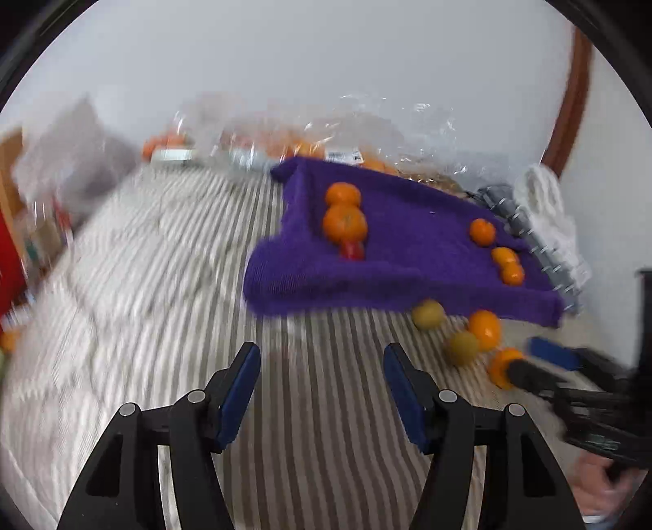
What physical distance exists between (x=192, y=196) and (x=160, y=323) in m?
0.170

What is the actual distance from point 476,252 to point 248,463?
0.339 metres

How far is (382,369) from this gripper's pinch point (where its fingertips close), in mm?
48

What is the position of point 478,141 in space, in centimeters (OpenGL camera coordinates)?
(35.3, 32.1, -41.9)

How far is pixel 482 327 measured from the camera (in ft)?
0.549

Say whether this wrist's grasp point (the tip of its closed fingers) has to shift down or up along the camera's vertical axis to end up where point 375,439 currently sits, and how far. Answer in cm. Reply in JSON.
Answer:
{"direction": "down", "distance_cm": 5.1}

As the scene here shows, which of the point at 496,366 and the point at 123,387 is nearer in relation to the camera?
the point at 123,387

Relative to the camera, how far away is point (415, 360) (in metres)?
0.161

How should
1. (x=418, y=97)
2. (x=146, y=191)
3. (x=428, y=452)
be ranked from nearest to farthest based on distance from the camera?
(x=428, y=452), (x=146, y=191), (x=418, y=97)

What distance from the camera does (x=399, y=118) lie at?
14.19 inches

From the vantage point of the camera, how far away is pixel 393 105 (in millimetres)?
348

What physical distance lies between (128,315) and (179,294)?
42 millimetres

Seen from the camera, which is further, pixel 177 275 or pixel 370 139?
pixel 370 139

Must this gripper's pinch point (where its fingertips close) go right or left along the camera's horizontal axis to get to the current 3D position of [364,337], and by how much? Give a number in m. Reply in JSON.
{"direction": "right", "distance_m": 0.029}

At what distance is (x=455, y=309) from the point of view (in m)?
0.193

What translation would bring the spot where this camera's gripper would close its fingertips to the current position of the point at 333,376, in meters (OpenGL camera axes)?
(0.006, -0.020, -0.011)

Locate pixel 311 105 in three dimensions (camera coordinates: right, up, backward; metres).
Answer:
(-0.020, 0.305, -0.352)

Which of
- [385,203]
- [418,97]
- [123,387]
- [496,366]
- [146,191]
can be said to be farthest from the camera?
[418,97]

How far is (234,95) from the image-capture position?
0.284 m

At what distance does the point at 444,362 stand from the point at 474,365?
0.107ft

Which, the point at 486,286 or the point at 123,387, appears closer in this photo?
the point at 123,387

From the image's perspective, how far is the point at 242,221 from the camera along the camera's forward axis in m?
0.226

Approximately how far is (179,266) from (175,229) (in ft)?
0.172

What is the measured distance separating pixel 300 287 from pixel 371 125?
35.6cm

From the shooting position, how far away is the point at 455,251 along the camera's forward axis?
27.7 cm

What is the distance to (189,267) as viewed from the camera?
0.571ft

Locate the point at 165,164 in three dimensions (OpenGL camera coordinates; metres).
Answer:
(-0.218, 0.166, -0.270)
